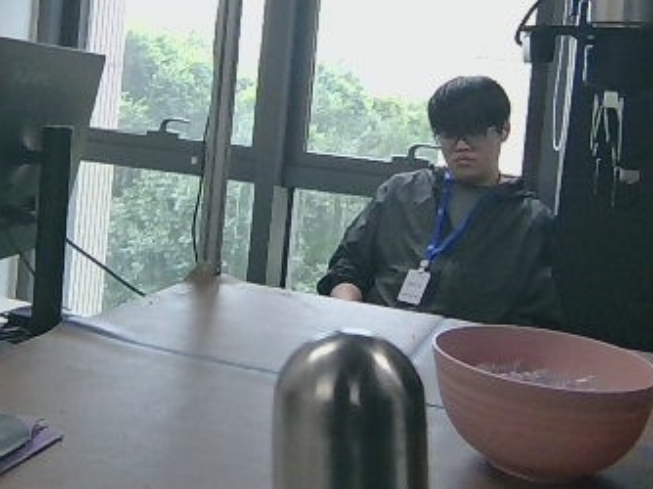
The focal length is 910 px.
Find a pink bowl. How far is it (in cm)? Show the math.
Position in the image: (565, 407)
Endpoints: (439, 384), (644, 425)
Apparent size = √((644 − 439)² + (425 − 384)²) = 209 px
True size ≈ 16.7 cm
Distance = focal length × true size / apparent size = 910 × 16.7 / 209 = 72.7 cm
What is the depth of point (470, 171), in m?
2.295
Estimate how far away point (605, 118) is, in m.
0.902
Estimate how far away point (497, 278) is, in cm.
216.2
